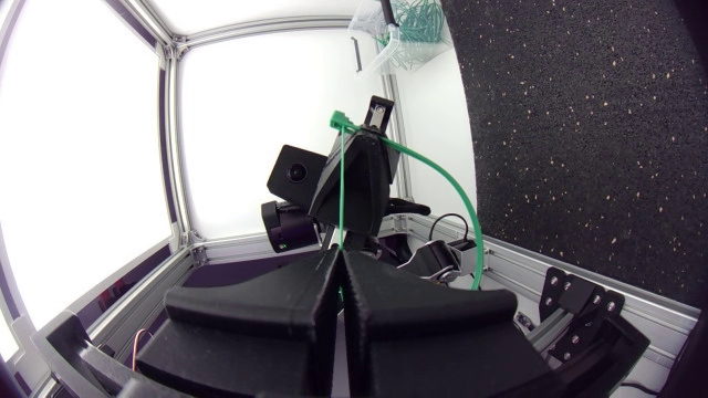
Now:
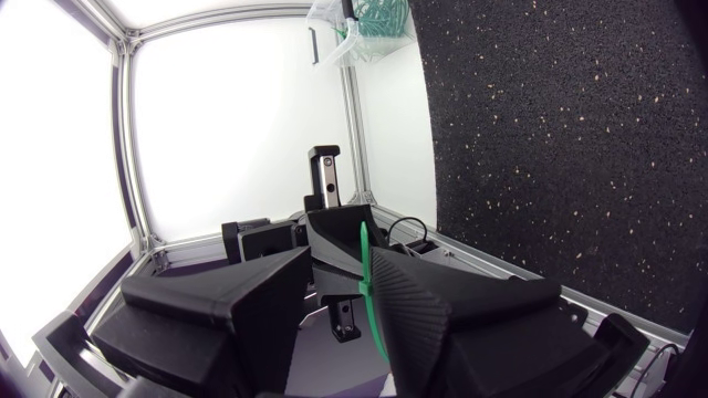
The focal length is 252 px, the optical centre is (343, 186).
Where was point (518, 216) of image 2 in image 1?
[554, 206]
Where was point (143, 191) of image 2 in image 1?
[186, 189]
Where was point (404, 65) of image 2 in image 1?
[442, 70]
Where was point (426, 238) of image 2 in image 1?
[467, 237]
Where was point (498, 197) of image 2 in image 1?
[535, 190]
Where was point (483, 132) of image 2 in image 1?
[519, 127]
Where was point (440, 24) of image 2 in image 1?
[474, 29]
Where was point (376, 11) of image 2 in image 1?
[414, 20]
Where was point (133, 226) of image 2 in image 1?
[174, 221]
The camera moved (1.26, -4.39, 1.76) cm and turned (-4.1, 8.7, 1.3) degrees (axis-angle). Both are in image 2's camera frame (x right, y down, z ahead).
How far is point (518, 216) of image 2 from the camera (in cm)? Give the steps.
Same point in image 1: (554, 206)
Lens distortion: too large to triangulate
Estimated depth: about 32.4 cm
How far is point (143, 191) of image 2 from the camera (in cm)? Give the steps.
Same point in image 1: (186, 189)
Lens distortion: too large to triangulate
Estimated depth: about 60.9 cm
